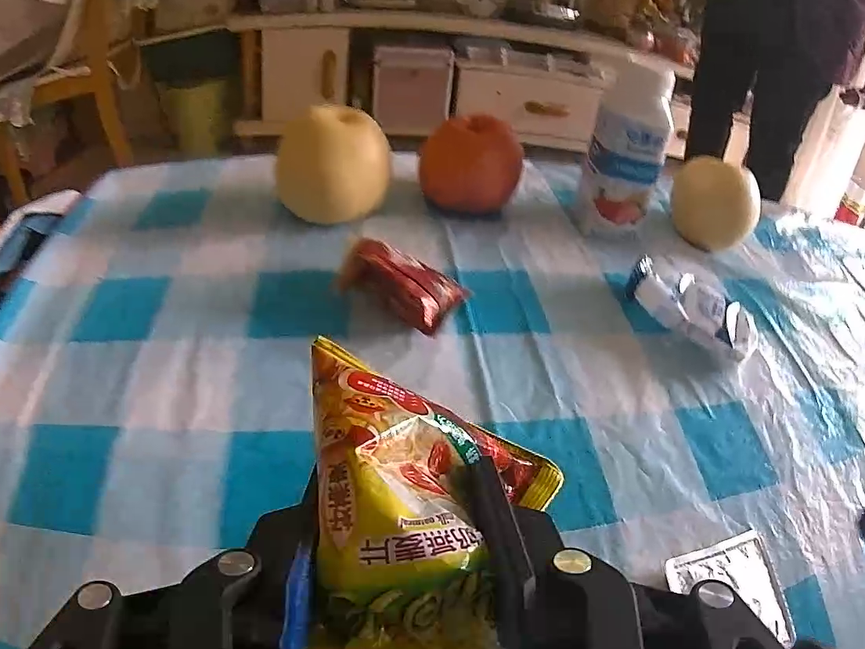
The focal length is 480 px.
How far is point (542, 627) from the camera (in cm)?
6.6
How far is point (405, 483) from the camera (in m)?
0.095
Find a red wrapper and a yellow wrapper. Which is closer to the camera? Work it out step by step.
Red wrapper: pixel (418, 293), depth ≈ 24.1 cm
Yellow wrapper: pixel (405, 600), depth ≈ 8.1 cm
Depths: 8.1 < 24.1
Closer: yellow wrapper
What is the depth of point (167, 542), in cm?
16.3
